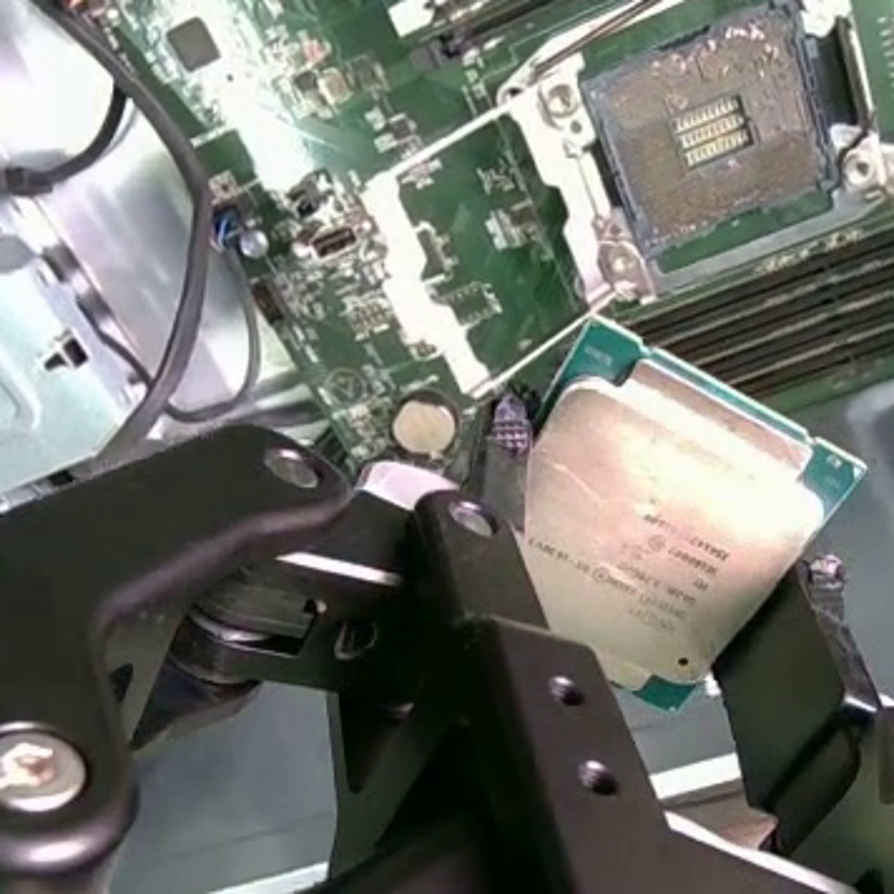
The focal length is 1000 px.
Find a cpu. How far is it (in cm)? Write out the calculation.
Position in the image: (676, 543)
Endpoints: (531, 453), (773, 591)
Span in the image = sqrt((773 - 531)**2 + (591 - 453)**2) = 279 px
Real span ~ 4.3 cm
Distance = focal length * real span / span in the image = 1000 * 4.3 / 279 = 15.4 cm
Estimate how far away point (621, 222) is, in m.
0.28
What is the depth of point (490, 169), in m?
0.28
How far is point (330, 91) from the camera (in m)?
0.27
